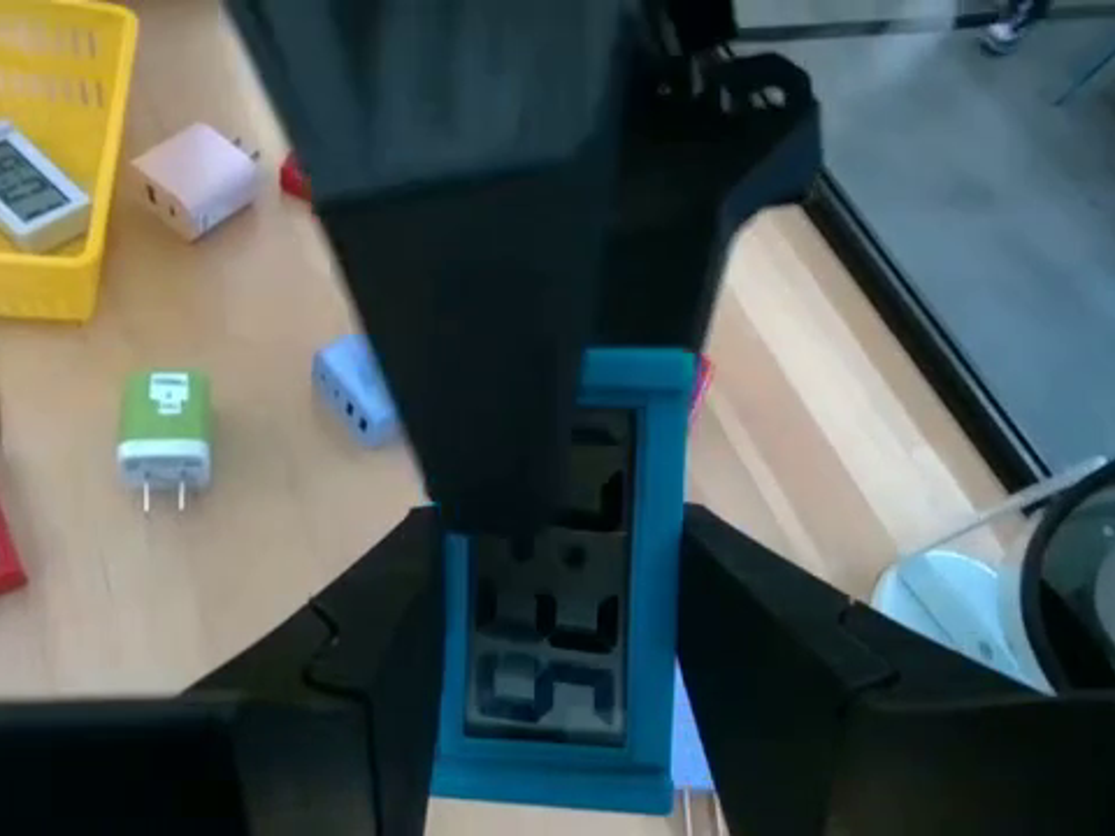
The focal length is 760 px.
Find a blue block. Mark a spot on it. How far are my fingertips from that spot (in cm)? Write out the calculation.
Where the fingertips would meet: pixel (566, 542), depth ≈ 10.9 cm
Blue block: pixel (344, 368), depth ≈ 32.4 cm
Forward = object depth − fingertip depth = 32.4 − 10.9 = 21.5 cm
Right of the fingertips ≈ -7.4 cm
Down from the fingertips ≈ -3.8 cm
Distance = √(forward² + right² + down²) = √(21.5² + (-7.4)² + (-3.8)²) = 23.1 cm
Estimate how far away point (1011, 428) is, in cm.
43.7
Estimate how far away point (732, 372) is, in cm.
42.1
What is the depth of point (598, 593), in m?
0.099
